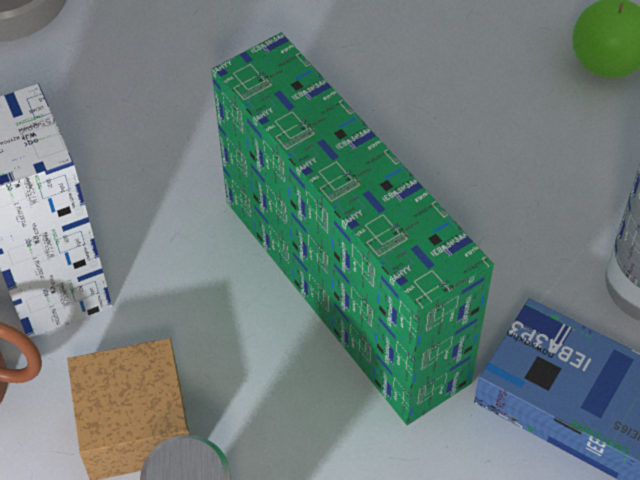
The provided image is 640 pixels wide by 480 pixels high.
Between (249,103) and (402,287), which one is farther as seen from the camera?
(249,103)

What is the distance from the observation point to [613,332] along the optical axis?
0.988 metres

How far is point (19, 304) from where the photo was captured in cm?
94.9

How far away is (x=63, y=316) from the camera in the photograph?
3.230ft

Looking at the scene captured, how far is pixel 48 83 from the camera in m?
1.125

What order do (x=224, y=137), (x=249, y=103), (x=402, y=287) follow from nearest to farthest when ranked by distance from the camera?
(x=402, y=287)
(x=249, y=103)
(x=224, y=137)

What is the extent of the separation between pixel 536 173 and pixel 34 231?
1.333ft

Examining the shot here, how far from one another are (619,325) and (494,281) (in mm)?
98

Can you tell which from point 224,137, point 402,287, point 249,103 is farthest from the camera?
point 224,137

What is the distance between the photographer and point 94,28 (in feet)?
3.800

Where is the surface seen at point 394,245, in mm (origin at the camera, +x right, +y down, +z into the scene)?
(47, 3, 838)

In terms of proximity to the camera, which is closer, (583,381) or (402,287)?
(402,287)

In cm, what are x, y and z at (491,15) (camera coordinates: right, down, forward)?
(14.9, -19.5, 116.3)

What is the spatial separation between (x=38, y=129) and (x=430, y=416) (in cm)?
33.7

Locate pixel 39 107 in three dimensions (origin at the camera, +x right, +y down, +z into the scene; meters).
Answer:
(-0.184, -0.087, 0.877)

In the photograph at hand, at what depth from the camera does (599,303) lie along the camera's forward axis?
1.002 meters

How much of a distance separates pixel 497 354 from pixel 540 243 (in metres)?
0.132

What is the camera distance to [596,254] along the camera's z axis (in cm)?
102.6

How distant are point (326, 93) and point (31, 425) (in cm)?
31.4

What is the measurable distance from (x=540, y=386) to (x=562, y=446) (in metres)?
0.048

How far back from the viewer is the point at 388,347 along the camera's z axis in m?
0.896

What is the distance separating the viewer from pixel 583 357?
0.932m
